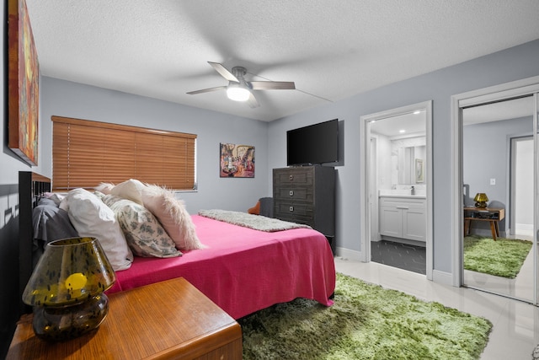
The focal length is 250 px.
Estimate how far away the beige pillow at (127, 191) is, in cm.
184.0
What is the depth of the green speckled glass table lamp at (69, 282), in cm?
77.3
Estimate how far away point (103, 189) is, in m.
2.487
